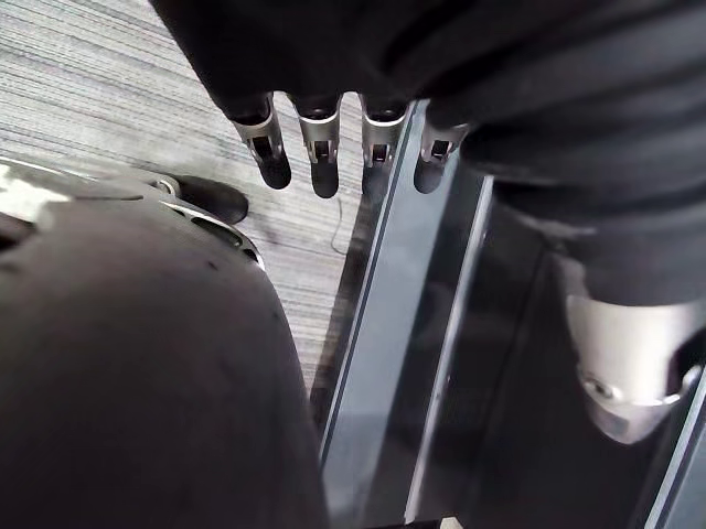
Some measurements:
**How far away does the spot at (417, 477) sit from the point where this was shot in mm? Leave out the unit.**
633

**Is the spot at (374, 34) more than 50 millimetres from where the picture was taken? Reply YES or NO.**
YES

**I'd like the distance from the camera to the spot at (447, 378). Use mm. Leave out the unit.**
606

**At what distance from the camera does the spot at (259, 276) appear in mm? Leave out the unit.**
175

